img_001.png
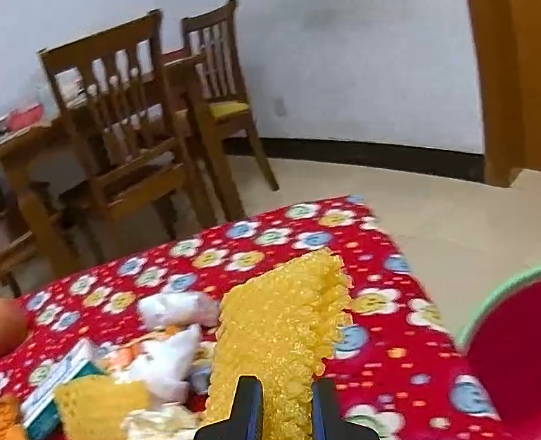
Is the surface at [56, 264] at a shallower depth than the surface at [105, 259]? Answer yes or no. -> Yes
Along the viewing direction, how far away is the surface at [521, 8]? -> 1.33 m
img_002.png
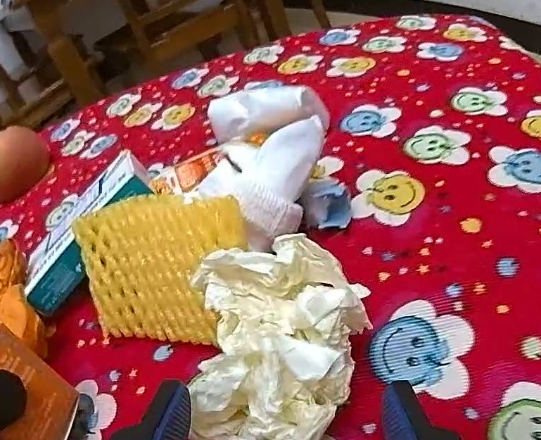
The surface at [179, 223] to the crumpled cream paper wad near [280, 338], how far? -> 0.06 m
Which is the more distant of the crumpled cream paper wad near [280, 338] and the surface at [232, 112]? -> The surface at [232, 112]
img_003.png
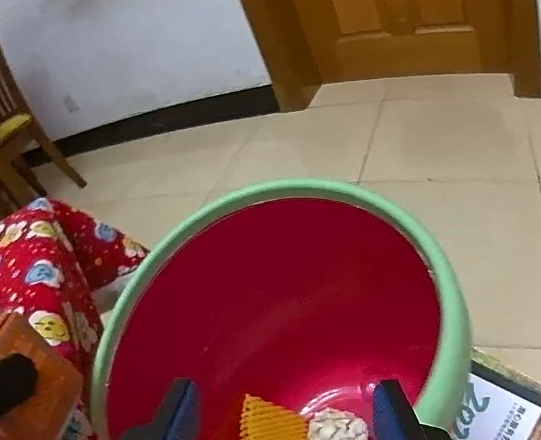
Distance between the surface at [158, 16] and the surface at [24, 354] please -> 1.70 m
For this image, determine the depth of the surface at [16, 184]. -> 1.43 m
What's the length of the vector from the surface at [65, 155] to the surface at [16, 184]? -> 0.94 m
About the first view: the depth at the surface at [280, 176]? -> 2.24 m
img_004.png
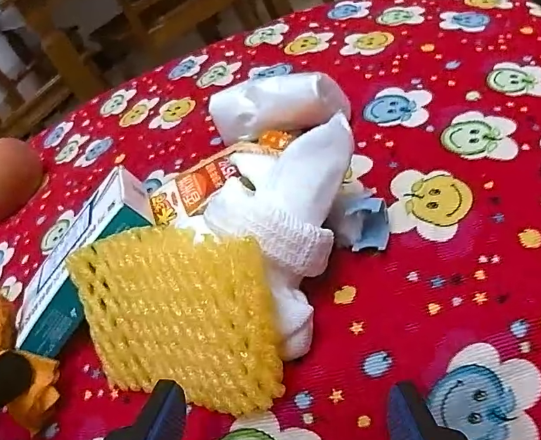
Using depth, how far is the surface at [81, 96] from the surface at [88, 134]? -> 0.90 m
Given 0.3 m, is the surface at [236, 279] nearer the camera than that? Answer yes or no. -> Yes
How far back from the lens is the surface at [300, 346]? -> 0.14 m
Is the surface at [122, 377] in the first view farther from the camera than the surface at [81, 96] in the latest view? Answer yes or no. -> No
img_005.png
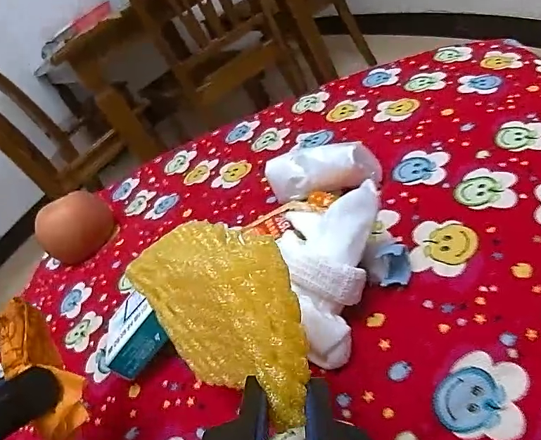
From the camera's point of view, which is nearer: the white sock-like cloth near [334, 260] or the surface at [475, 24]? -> The white sock-like cloth near [334, 260]
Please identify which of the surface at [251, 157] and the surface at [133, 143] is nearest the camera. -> The surface at [251, 157]
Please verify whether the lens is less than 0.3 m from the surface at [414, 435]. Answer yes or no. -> Yes
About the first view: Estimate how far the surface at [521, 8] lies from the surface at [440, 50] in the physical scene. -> 0.39 m
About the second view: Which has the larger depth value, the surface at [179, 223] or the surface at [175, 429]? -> The surface at [179, 223]
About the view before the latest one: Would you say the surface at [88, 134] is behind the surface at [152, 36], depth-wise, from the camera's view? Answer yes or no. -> No
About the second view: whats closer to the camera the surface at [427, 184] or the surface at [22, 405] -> The surface at [22, 405]
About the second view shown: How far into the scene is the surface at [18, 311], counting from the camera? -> 0.17 m
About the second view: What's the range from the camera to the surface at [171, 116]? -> 0.35 m
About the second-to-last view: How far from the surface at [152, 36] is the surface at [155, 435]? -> 1.17 m
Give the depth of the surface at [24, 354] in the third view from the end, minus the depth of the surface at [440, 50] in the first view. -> -1.37 m
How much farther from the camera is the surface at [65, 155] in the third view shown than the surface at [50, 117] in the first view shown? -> 1.13 m
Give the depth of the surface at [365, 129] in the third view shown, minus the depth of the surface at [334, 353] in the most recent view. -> 1.23 m
